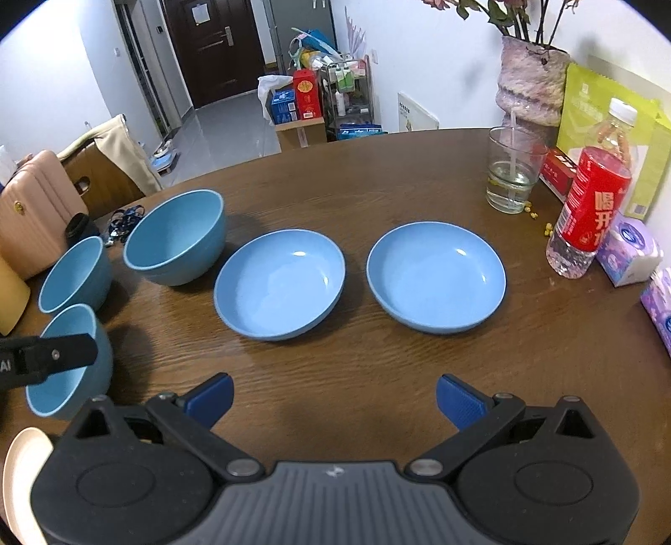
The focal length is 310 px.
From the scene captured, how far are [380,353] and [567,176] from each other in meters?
0.381

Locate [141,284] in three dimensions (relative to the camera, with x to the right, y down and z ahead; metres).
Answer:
(-0.290, -0.027, 0.398)

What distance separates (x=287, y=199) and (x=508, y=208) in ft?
1.085

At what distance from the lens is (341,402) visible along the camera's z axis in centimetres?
26.7

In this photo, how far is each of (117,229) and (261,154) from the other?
2.023m

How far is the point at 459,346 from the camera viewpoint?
283 mm

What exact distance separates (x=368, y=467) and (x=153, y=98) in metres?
4.266

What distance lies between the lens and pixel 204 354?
0.314 metres

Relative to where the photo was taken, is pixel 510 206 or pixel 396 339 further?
pixel 510 206

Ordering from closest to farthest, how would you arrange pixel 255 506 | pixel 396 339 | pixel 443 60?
pixel 255 506
pixel 396 339
pixel 443 60

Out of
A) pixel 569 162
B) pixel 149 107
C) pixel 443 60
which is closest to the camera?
pixel 569 162

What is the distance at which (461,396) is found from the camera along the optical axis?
0.359ft

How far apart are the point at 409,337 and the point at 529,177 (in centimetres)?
27.1

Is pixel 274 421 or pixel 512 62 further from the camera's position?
pixel 512 62

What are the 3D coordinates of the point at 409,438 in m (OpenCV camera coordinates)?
(0.061, 0.113, 0.240)

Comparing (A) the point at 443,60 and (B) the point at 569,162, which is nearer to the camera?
(B) the point at 569,162

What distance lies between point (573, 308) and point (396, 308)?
215 millimetres

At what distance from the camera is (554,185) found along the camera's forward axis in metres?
0.378

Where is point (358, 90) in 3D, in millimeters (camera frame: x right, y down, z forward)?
(137, -1340, 1642)

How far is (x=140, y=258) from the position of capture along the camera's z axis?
357 mm

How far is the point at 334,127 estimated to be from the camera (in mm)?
1776

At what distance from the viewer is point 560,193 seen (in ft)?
1.210

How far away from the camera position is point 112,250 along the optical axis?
47.0cm
